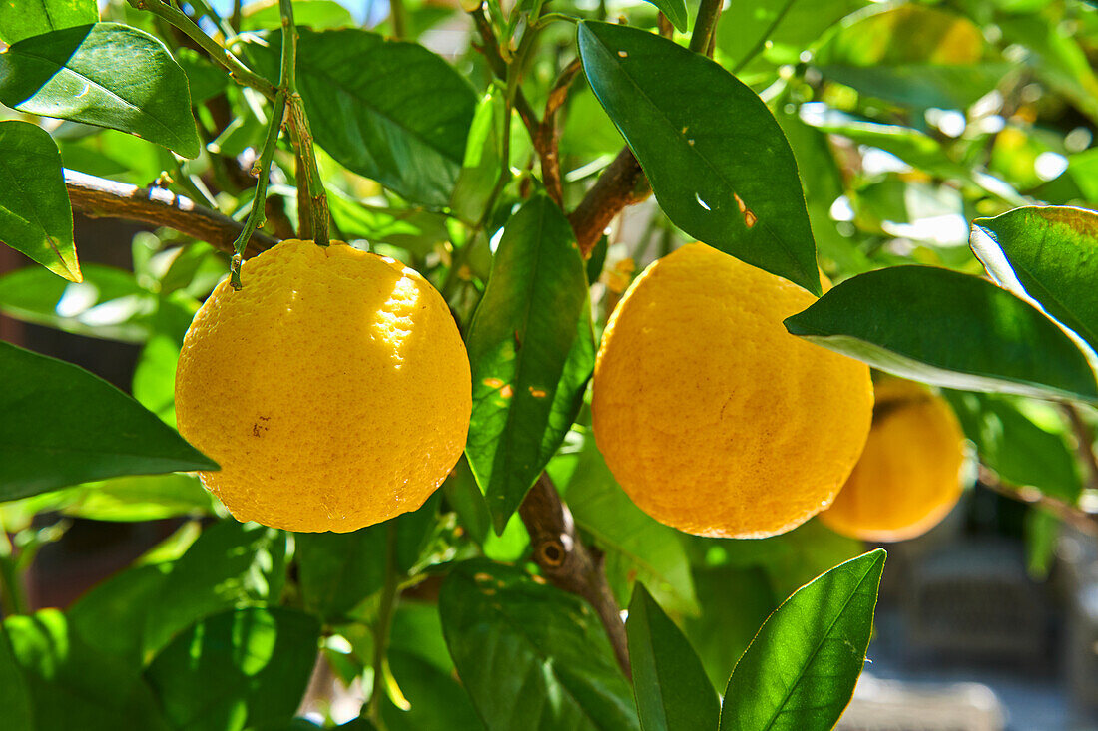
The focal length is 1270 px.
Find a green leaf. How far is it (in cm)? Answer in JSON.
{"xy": [528, 353], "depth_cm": 33.3}
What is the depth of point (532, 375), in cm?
33.1
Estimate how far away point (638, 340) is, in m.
0.340
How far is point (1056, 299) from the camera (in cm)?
27.4
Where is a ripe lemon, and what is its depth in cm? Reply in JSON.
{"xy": [325, 390], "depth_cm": 28.6}
